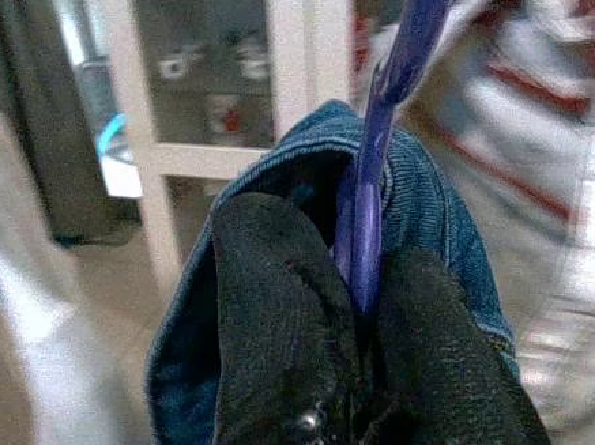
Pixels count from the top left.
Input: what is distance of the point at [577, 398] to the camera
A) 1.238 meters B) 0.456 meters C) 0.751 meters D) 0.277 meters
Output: D
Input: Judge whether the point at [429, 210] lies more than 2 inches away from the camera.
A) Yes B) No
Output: A
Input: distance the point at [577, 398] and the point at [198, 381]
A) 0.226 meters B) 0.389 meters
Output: A
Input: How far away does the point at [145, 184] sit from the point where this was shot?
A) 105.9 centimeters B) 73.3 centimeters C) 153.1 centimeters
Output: A
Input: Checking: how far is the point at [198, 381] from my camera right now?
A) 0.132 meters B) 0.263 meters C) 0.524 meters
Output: A
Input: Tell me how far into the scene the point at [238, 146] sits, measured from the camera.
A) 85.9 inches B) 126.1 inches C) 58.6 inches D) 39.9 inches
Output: D
